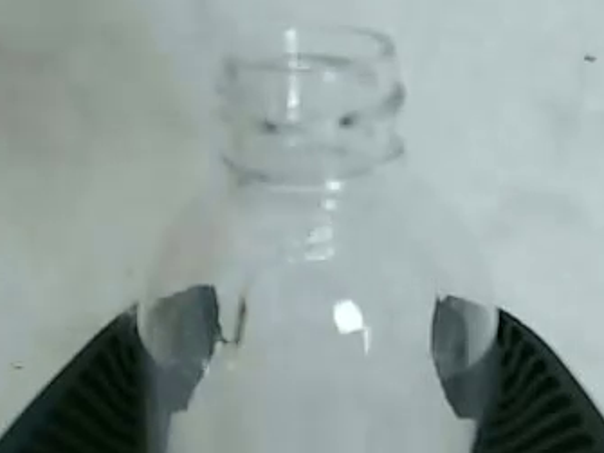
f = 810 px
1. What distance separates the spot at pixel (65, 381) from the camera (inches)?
4.4
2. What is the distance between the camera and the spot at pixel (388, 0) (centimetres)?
17.5
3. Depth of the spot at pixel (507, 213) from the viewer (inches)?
7.4
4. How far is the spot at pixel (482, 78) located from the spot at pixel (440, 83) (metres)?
0.009
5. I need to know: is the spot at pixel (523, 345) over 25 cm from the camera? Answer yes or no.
no
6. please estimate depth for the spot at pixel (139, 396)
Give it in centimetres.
11.4
